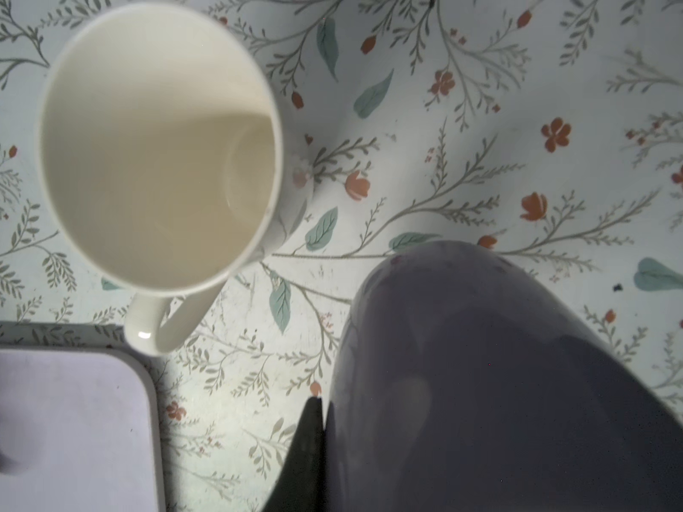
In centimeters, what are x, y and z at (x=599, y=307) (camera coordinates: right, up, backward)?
(15.5, -2.9, -17.6)

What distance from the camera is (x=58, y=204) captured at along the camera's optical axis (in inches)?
3.69

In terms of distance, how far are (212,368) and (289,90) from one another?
0.604 ft

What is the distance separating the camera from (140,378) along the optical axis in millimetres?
196

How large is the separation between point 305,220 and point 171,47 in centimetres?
10.7

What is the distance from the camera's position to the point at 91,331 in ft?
0.69

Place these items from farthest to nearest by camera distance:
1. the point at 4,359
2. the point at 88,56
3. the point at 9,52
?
the point at 4,359 → the point at 9,52 → the point at 88,56

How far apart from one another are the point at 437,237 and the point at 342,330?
0.273 feet

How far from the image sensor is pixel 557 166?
16.8 cm

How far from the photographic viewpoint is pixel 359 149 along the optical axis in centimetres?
17.7

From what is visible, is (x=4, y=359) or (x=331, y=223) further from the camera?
(x=4, y=359)

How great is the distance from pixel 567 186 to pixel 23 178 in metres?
0.36

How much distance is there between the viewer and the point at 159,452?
210mm

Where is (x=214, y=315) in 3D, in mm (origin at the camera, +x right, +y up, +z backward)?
(-89, -39, -200)

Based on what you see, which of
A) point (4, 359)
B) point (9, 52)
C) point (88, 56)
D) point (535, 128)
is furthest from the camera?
point (4, 359)

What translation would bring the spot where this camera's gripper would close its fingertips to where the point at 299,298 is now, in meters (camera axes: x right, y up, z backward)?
(-0.026, 0.022, -0.097)

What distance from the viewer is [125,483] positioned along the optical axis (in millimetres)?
220

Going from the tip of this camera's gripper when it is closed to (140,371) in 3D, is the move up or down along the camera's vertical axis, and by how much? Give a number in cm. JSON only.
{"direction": "down", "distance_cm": 2.7}

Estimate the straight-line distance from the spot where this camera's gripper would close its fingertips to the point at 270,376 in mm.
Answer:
120

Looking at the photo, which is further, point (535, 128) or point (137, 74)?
point (535, 128)

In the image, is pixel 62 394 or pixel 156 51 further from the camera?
pixel 62 394

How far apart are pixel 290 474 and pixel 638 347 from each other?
0.22 meters

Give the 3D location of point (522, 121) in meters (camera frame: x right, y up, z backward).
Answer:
(0.105, 0.073, -0.167)

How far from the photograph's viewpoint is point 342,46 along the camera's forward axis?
0.17m

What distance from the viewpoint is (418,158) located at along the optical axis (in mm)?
175

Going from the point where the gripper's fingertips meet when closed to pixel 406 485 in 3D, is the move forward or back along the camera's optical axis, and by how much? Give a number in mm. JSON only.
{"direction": "back", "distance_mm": 46}

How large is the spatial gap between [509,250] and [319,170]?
12.6 centimetres
